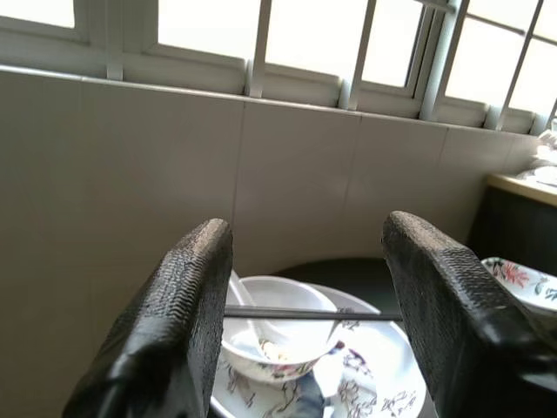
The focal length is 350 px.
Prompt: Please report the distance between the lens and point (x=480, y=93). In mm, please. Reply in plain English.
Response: Looks like 804 millimeters.

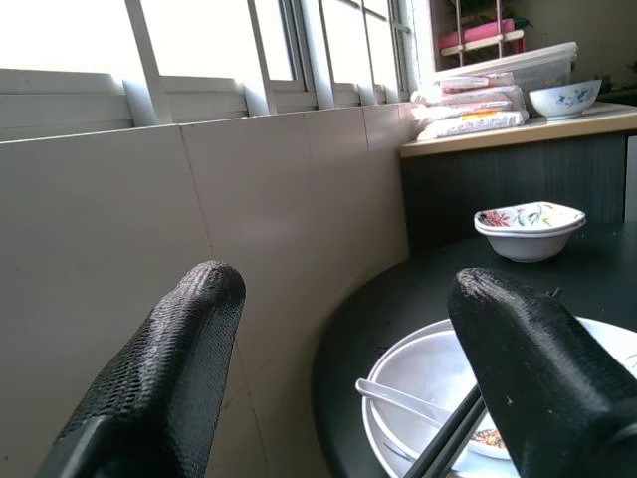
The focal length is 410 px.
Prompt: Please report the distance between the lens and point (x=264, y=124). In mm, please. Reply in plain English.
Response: Looks like 422 millimeters.

